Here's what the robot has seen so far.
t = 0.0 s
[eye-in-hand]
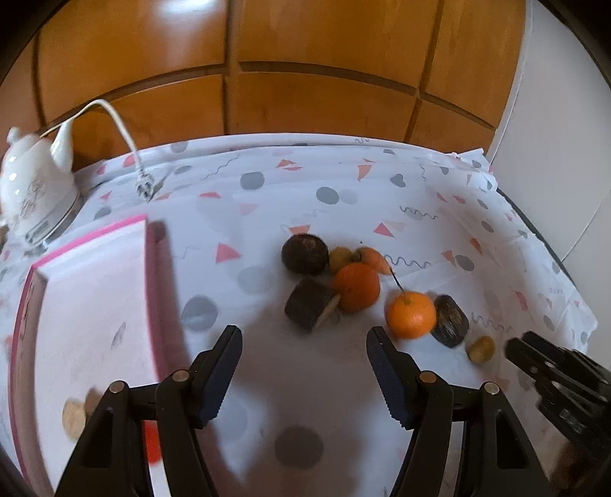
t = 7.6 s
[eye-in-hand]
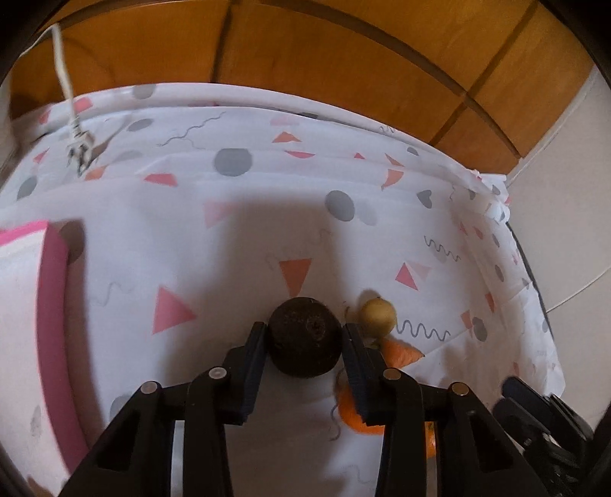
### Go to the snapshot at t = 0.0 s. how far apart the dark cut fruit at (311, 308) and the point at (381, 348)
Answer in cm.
7.0 centimeters

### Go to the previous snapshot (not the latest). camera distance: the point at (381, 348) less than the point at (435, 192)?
yes

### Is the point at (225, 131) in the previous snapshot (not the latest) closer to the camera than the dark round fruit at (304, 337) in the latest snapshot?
no

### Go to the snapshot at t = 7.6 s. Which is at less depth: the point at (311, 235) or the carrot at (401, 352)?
the carrot at (401, 352)

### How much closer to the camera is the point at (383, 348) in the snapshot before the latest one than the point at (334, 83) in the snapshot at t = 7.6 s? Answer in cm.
14.9 centimeters

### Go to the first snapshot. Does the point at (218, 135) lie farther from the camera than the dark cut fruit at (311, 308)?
yes

